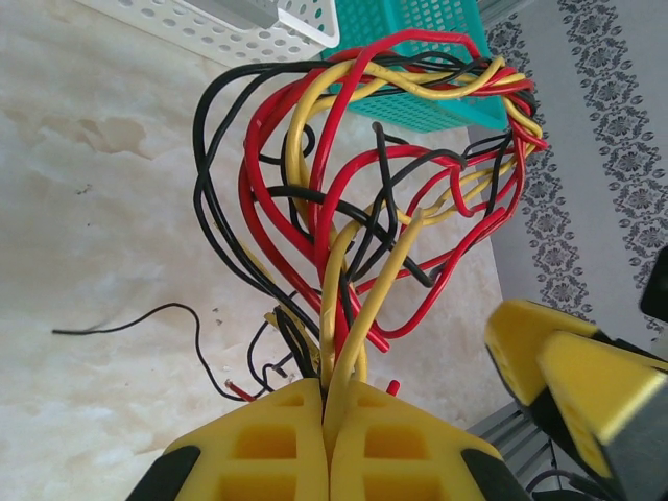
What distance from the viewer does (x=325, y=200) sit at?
9.1cm

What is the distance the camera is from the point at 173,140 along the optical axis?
28.9 centimetres

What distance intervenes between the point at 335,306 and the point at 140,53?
28.4cm

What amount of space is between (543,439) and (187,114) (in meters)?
0.70

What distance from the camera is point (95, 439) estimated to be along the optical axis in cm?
21.5

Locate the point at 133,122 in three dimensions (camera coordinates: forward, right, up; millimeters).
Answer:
(270, -129, 87)

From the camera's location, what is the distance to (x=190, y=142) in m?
0.30

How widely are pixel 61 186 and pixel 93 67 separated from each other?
85 millimetres

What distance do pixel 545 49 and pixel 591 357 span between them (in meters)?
0.73

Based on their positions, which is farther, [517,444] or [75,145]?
[517,444]

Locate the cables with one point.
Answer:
(365, 188)

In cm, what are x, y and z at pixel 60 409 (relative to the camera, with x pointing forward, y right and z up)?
(20.7, -13.6, -7.9)

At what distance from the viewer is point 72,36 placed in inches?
9.98

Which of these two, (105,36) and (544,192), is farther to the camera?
(544,192)

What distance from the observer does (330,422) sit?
0.236ft

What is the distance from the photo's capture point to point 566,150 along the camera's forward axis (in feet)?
2.23

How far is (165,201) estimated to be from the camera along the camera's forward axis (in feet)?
0.90

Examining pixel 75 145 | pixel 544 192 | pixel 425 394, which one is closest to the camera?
pixel 75 145
